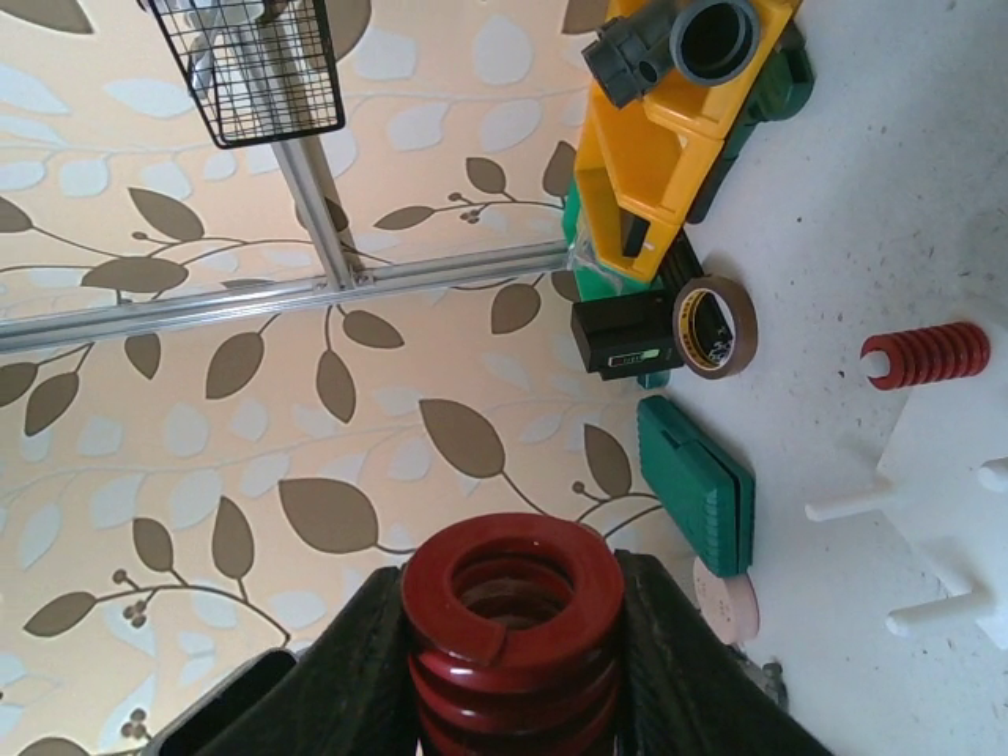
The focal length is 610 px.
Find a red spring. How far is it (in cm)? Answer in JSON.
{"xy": [512, 597], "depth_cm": 9.4}
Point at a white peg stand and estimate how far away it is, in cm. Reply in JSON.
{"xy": [939, 489], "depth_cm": 36.6}
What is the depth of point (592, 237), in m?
0.738
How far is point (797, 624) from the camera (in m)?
0.568
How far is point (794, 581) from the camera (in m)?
0.560
